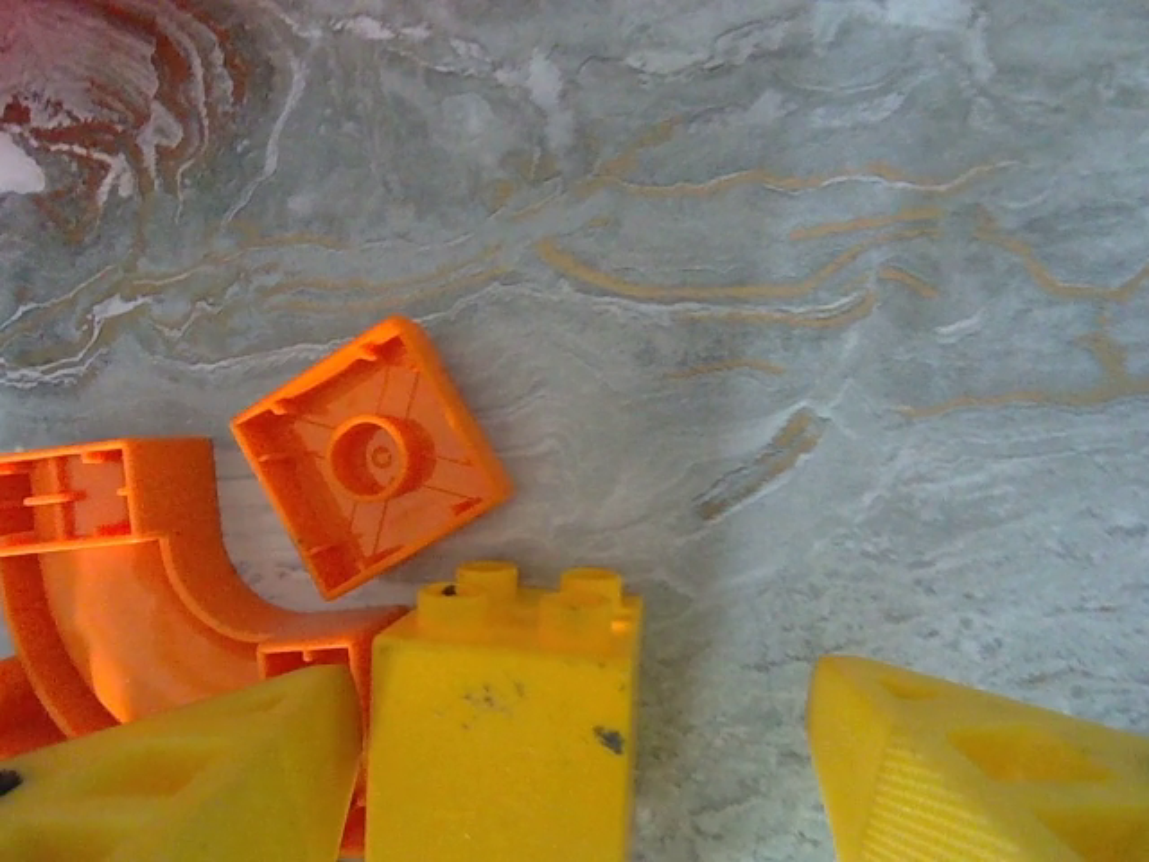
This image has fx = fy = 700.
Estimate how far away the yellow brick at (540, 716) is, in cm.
8.6
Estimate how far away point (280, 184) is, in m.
0.12
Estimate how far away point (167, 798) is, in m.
0.06
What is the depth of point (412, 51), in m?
0.12
